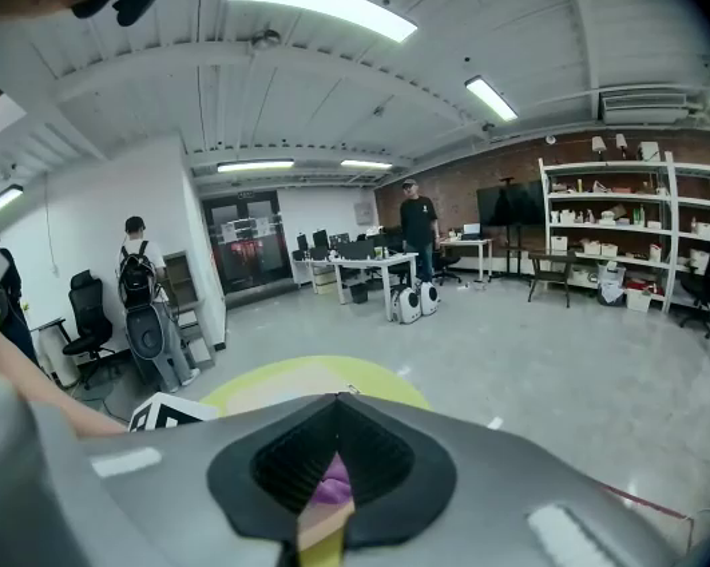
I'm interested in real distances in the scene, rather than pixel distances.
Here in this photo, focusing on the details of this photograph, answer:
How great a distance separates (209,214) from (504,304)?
5288mm

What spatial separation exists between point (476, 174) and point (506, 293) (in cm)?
228.1

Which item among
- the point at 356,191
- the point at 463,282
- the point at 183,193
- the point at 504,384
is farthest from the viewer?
the point at 356,191

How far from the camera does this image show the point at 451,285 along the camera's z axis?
3.232 metres

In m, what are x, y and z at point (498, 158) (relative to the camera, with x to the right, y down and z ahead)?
(2.502, -2.184, 2.842)

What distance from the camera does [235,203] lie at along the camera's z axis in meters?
3.718

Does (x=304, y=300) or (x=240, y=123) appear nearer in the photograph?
(x=240, y=123)

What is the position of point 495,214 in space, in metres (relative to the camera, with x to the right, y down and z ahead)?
(2.346, -1.161, 2.960)

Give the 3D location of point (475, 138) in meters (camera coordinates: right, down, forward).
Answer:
(2.196, -2.629, 2.966)

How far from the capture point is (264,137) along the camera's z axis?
7.593 feet

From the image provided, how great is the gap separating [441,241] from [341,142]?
8.399 feet

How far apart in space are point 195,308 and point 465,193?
4.686m

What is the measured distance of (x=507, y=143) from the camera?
2577 mm

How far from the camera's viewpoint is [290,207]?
4.223 meters

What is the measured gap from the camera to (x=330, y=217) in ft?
15.564

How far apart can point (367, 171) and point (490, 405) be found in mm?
4608

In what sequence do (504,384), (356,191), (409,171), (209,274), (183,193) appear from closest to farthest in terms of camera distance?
(504,384) < (183,193) < (209,274) < (409,171) < (356,191)

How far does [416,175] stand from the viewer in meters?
4.315

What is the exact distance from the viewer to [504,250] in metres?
3.170

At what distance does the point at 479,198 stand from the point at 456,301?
6.436 ft

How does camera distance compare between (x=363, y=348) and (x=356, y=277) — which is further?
(x=356, y=277)

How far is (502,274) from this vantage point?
10.739 ft

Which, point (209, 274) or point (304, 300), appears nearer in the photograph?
point (209, 274)
